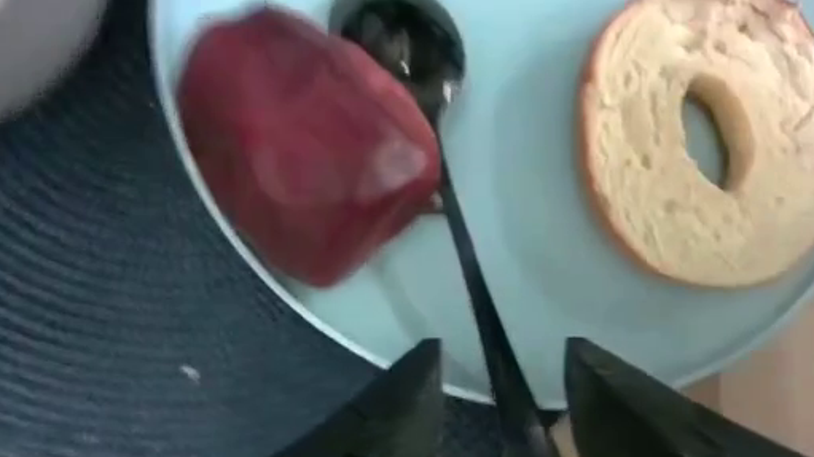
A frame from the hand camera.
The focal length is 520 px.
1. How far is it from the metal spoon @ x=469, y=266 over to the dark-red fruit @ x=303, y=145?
6.8 cm.
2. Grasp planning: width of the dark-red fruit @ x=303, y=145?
6.9 cm.
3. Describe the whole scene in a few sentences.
A pale blue plate sits on a dark, ridged surface, with a dark-red, faceted item on the left and a ring-shaped piece of bread on the right. A shiny dark spoon lies between them, its handle running over the plate's edge toward the black jaws of a gripper. Part of a pale, rounded object shows in the upper left corner.
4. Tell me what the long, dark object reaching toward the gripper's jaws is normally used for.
It is used for scooping, stirring or eating food.
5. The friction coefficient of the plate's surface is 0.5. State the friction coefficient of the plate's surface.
The plate's surface has a friction coefficient of 0.5.
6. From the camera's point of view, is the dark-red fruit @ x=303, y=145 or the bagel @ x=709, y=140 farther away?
The bagel.
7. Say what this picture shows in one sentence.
A gripper is at the handle of a dark spoon on a light blue plate that also holds a dark-red, faceted item and a bagel half.
